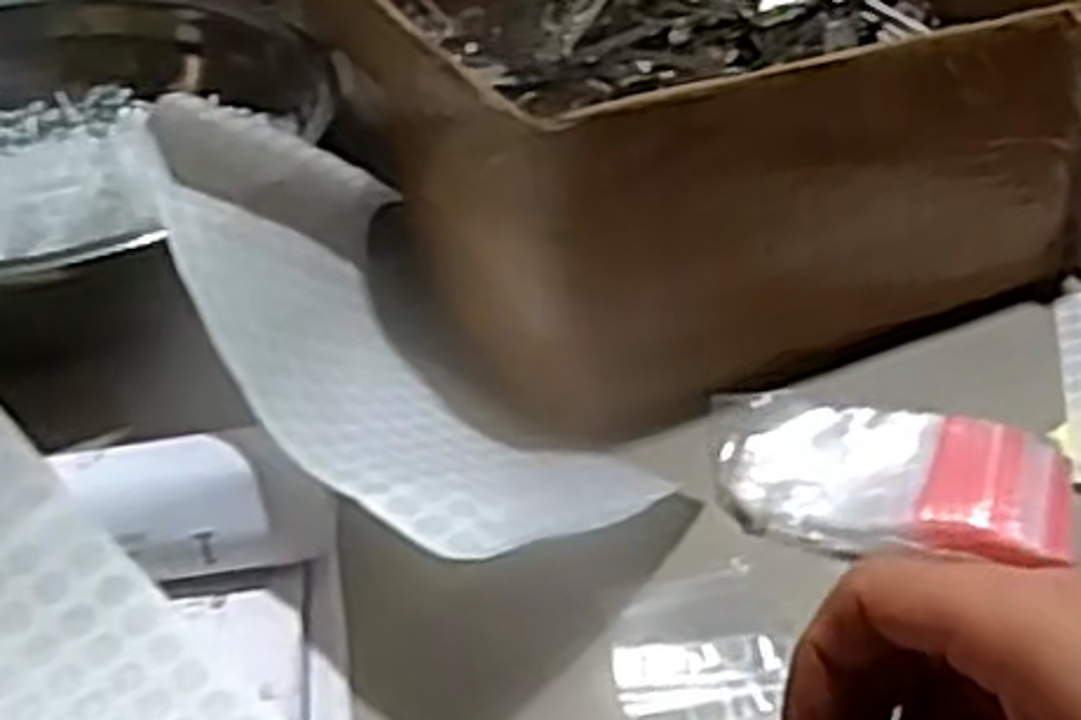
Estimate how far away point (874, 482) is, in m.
0.474
